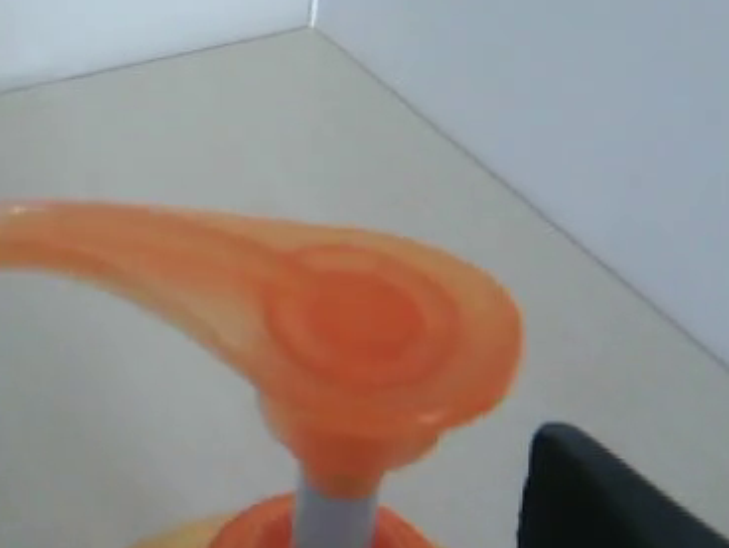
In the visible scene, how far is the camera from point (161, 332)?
494 mm

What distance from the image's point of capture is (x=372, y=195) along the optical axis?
60.6 cm

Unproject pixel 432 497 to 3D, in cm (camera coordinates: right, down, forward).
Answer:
(2.9, 9.8, 44.2)

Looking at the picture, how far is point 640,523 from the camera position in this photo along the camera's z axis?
9.7 centimetres

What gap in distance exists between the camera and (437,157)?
646mm

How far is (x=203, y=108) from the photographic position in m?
0.659

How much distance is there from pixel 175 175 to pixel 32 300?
0.444 ft

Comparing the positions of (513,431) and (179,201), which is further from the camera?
(179,201)

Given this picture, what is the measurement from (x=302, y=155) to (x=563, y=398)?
0.769 ft

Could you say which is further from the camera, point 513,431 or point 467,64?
point 467,64

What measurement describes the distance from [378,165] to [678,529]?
545 mm

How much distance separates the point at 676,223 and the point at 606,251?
0.055 meters

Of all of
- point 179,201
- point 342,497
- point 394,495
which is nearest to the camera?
point 342,497

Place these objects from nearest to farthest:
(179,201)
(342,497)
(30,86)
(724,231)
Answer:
1. (342,497)
2. (724,231)
3. (179,201)
4. (30,86)

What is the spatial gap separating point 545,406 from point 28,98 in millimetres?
392

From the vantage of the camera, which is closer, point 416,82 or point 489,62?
point 489,62

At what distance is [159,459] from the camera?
1.426 ft

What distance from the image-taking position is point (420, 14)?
646mm

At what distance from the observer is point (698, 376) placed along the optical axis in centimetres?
52.1

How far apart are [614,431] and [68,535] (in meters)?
0.257

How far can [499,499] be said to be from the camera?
446 millimetres

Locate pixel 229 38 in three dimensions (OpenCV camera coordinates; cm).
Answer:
(-10.1, -17.8, 72.5)

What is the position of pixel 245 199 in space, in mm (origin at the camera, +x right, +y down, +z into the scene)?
(-72, -45, 589)
